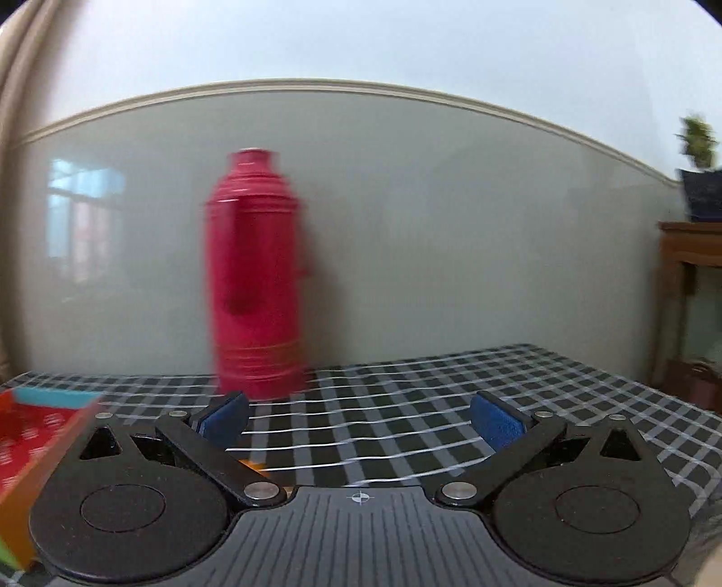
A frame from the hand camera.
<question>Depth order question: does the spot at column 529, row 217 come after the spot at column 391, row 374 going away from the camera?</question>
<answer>Yes</answer>
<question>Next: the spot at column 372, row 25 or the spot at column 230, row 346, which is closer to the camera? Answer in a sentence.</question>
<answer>Of the spot at column 372, row 25 and the spot at column 230, row 346, the one in front from the camera's view is the spot at column 230, row 346.</answer>
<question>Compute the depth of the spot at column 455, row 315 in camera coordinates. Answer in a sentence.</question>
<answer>Relative to the camera, the spot at column 455, row 315 sits at a depth of 25.7 inches.</answer>
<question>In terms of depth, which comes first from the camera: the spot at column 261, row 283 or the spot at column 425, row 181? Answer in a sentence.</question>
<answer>Looking at the spot at column 261, row 283 and the spot at column 425, row 181, what sits nearer the lens is the spot at column 261, row 283.</answer>
